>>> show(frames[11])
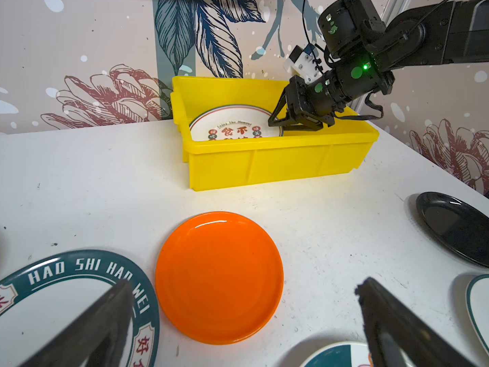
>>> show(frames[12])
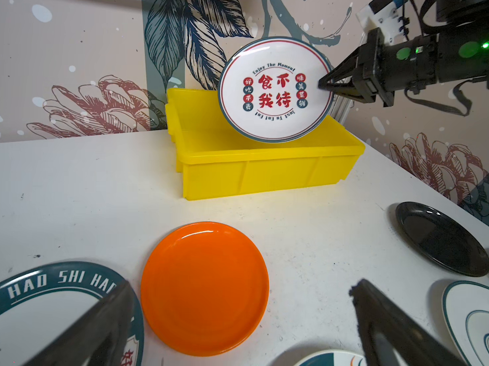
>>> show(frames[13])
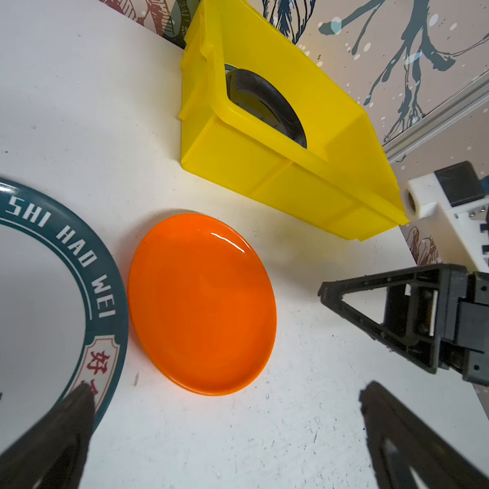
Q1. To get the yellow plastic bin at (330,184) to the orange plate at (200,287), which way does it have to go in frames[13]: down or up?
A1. down

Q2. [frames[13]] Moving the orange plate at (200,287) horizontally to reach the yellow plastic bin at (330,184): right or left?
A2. right

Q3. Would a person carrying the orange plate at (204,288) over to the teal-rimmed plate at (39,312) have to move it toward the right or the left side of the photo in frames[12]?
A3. left

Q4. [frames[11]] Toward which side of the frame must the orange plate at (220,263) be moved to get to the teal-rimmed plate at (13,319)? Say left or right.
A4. left

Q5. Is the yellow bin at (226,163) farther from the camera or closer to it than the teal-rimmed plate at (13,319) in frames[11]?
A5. farther

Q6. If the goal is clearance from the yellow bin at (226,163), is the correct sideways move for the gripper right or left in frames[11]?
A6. right

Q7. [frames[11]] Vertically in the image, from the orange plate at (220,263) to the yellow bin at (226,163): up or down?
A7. up

